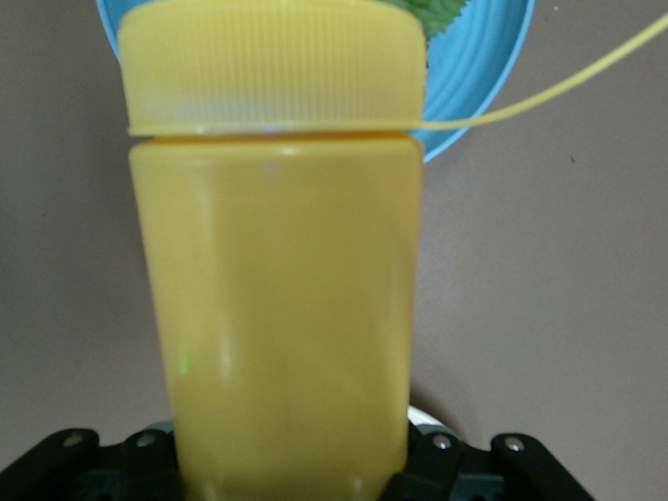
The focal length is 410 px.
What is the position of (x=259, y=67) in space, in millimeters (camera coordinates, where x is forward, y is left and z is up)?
(65, 13, 30)

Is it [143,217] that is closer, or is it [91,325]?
[143,217]

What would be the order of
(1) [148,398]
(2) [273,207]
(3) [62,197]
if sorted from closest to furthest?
(2) [273,207] < (3) [62,197] < (1) [148,398]

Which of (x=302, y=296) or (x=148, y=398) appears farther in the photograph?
(x=148, y=398)

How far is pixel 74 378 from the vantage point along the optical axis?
0.782 ft

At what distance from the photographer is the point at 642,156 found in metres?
0.228

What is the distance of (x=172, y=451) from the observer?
0.333ft

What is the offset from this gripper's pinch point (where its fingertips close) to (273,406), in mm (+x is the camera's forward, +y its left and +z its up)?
(-83, 2, 29)

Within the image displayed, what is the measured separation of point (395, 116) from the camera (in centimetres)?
7.4

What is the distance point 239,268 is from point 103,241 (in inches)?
7.48

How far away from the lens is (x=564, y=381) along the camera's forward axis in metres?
0.252

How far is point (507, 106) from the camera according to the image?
0.722 ft

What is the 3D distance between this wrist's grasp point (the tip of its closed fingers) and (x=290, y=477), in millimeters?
78

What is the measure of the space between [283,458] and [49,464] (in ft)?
0.179

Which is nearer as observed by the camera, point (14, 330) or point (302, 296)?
point (302, 296)

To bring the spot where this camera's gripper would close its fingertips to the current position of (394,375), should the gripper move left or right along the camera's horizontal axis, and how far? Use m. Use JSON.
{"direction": "right", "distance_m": 0.023}

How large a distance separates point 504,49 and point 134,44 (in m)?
0.177

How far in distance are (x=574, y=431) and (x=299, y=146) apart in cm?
28.3

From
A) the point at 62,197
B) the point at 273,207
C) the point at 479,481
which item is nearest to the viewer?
the point at 273,207

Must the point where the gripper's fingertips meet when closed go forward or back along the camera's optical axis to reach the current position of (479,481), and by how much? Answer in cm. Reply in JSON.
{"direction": "back", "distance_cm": 6.9}

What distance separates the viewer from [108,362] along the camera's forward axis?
237 millimetres

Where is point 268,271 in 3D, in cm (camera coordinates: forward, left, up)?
(7.2, 1.2, -0.3)

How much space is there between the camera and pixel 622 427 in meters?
0.260

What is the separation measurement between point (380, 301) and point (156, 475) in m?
0.065

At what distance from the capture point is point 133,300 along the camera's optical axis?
0.231 meters

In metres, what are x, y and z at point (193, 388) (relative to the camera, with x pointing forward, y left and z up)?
(0.083, 0.030, -0.028)

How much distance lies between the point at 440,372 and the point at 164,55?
0.749 feet
